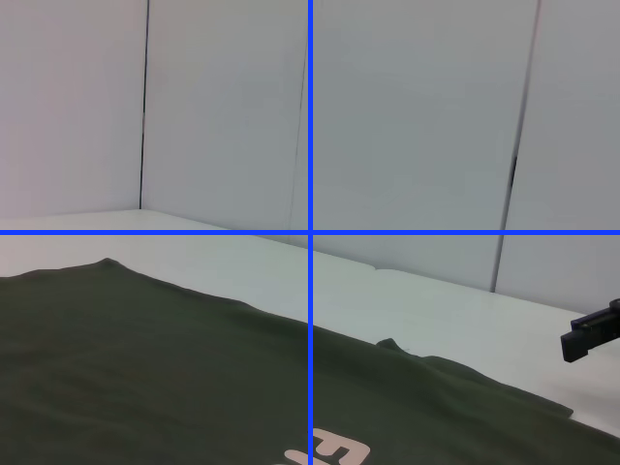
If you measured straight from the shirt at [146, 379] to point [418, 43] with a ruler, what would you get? 65.0 centimetres.
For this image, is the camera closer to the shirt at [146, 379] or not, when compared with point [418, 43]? Yes.
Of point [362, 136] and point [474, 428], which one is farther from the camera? Point [362, 136].
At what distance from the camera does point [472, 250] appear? 87.8 centimetres.
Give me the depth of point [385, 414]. 44.0 centimetres.
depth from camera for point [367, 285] 83.0 centimetres.
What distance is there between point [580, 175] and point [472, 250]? 17.9 centimetres.
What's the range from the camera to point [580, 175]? 78.6 centimetres.
